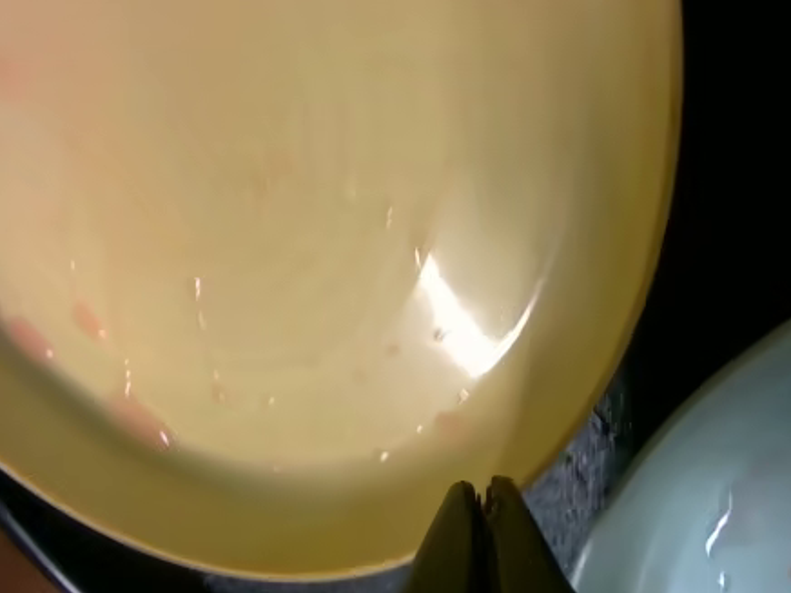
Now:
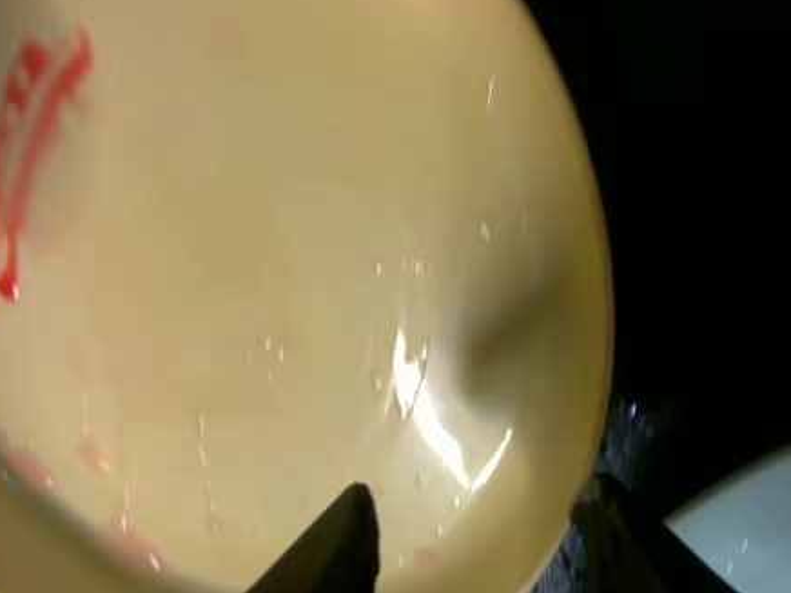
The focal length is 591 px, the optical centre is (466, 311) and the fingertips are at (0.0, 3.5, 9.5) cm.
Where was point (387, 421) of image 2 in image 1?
[401, 264]
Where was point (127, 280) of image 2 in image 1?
[106, 107]
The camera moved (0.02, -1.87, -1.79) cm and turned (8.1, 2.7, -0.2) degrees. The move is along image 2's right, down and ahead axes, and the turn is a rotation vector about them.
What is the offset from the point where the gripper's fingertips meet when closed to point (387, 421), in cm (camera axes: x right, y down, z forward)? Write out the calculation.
Same point in image 1: (401, 264)
Lens distortion: small
With the camera's turn undone = (401, 264) rotated by (-8.1, -2.7, 0.2) degrees = (373, 347)
Shift in y = 347 - 421 = -74 px
Pixels from centre = 347 - 311 = 36 px
Depth = (focal length · move down - pixels from centre · move ahead) / shift = (591 · (-1.87) - 36 · (-1.79)) / (-74) = (-1105.17 - (-64.44)) / (-74) = -1040.73 / (-74) = 14.1 cm
Right of the camera = (x - centre x) · depth / focal length = (387 - 466) · 14.1 / 591 = -1.9 cm
Down from the camera = (y - centre y) · depth / focal length = (421 - 311) · 14.1 / 591 = 2.6 cm
Offset = (right, down, depth) - fingertips = (-1.9, 2.6, 14.1) - (0.0, 3.5, 9.5) = (-1.9, -0.9, 4.6) cm
Would the fingertips close on that exact spot? no
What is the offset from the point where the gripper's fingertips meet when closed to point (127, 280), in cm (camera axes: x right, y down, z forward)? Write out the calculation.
Same point in image 1: (106, 107)
Lens distortion: small
With the camera's turn undone = (106, 107) rotated by (-8.1, -2.7, 0.2) degrees = (82, 191)
Shift in y = 191 - 280 = -89 px
Pixels from centre = 191 - 311 = -120 px
Depth = (focal length · move down - pixels from centre · move ahead) / shift = (591 · (-1.87) - (-120) · (-1.79)) / (-89) = (-1105.17 - 214.8) / (-89) = -1319.97 / (-89) = 14.8 cm
Right of the camera = (x - centre x) · depth / focal length = (127 - 466) · 14.8 / 591 = -8.5 cm
Down from the camera = (y - centre y) · depth / focal length = (280 - 311) · 14.8 / 591 = -0.8 cm
Offset = (right, down, depth) - fingertips = (-8.5, -0.8, 14.8) - (0.0, 3.5, 9.5) = (-8.5, -4.3, 5.3) cm
Would the fingertips close on that exact spot? no
